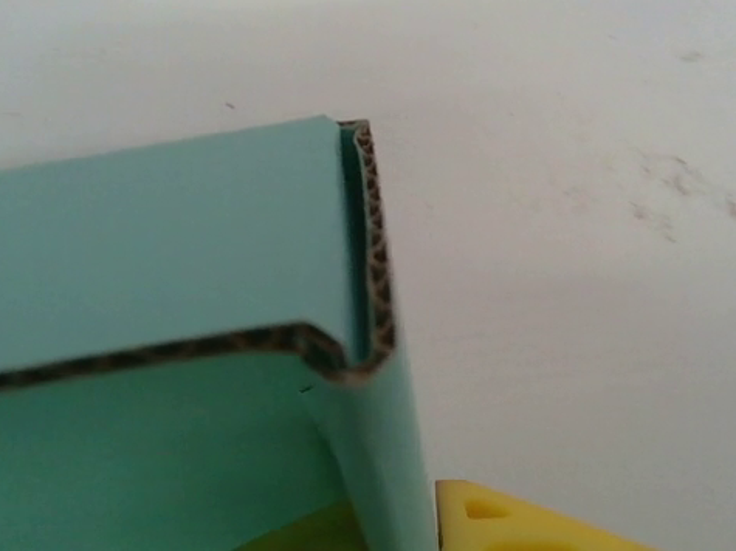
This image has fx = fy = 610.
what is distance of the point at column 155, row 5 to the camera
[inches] approximately 7.4 in
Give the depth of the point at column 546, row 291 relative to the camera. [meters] approximately 0.144 m
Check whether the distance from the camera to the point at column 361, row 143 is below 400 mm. yes
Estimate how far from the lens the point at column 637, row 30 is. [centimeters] approximately 17.4 cm
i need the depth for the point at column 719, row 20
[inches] approximately 6.9 in
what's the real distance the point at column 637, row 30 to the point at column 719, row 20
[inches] approximately 1.0 in
